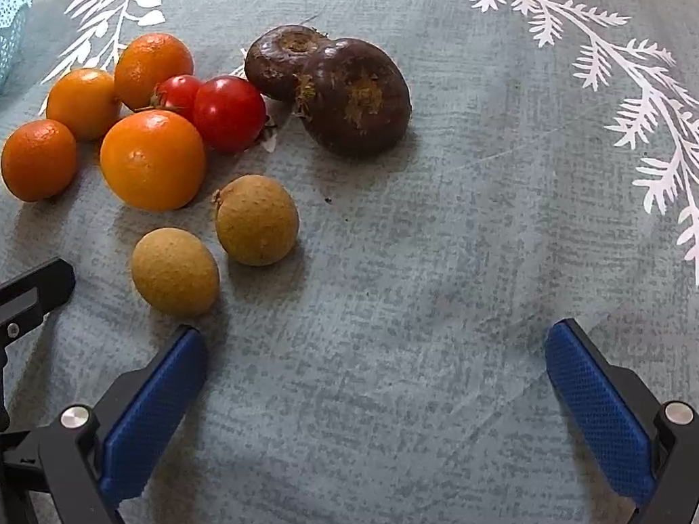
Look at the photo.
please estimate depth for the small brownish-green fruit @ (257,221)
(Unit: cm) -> 11.6 cm
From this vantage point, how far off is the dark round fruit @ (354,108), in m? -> 0.137 m
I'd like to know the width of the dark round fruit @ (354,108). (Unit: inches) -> 1.7 in
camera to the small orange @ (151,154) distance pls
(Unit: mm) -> 125 mm
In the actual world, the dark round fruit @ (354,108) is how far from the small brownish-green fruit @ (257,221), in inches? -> 2.0 in
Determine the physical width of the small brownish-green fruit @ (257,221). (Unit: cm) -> 2.5 cm
